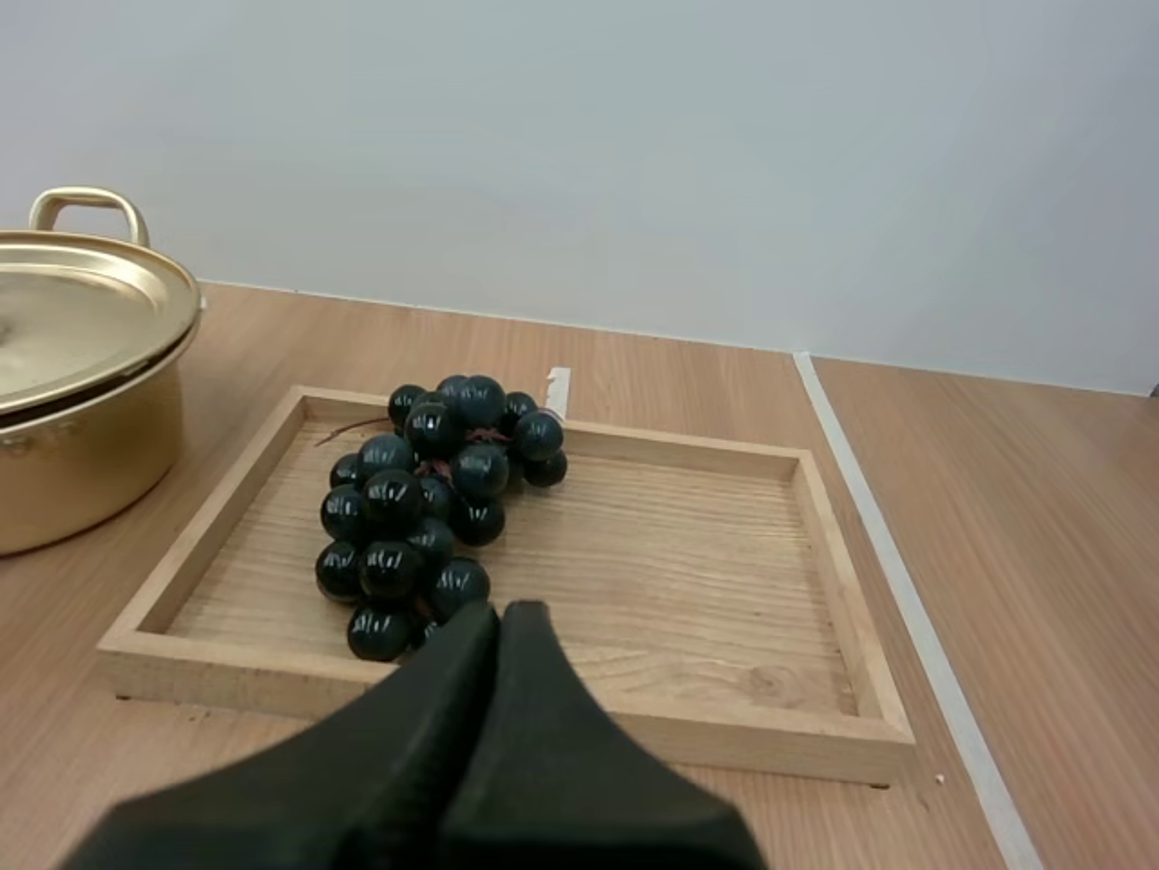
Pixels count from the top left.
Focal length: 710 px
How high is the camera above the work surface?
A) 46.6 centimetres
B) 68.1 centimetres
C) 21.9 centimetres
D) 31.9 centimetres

C

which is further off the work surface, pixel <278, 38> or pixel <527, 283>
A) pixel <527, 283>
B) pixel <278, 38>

B

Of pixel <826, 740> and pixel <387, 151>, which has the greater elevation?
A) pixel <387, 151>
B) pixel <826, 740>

A

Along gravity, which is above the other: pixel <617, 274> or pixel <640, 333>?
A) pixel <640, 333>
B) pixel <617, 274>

B

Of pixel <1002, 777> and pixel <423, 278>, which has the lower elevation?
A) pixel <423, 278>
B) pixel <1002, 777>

B

